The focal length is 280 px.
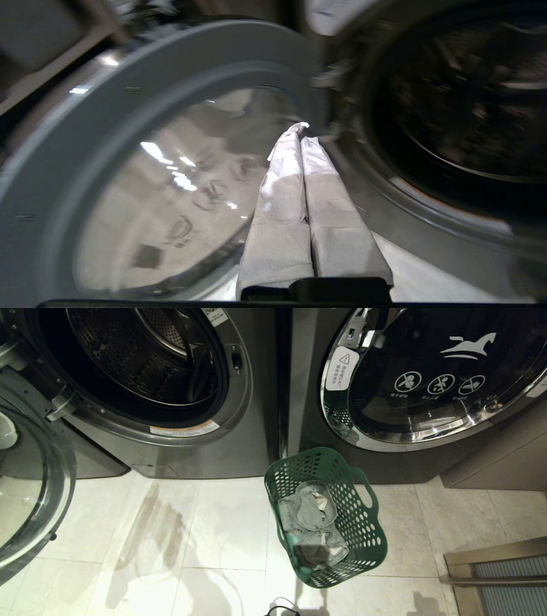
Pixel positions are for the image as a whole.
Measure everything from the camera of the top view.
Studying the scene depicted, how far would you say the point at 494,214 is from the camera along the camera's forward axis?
47.1 centimetres
